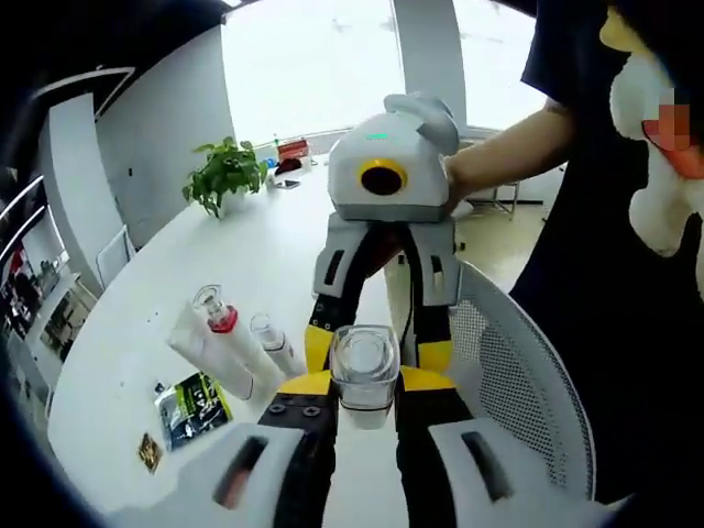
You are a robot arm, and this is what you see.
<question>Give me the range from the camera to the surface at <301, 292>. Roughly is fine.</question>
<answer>47 centimetres</answer>
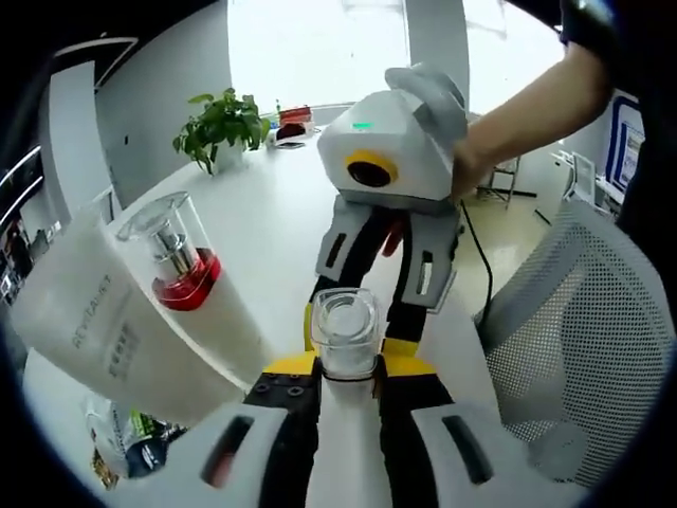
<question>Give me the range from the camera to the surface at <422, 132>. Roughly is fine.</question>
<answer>8 centimetres</answer>
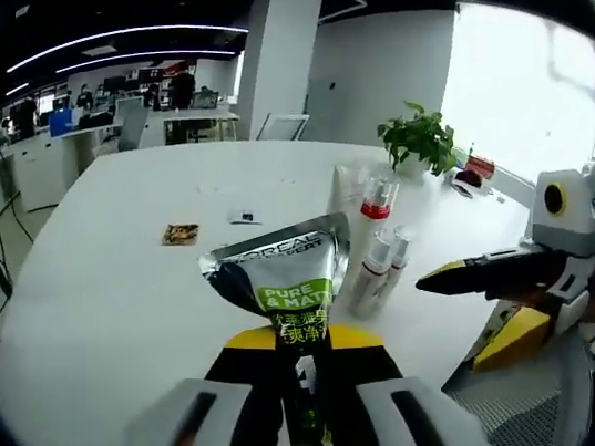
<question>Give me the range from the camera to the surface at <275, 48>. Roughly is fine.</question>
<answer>229 centimetres</answer>
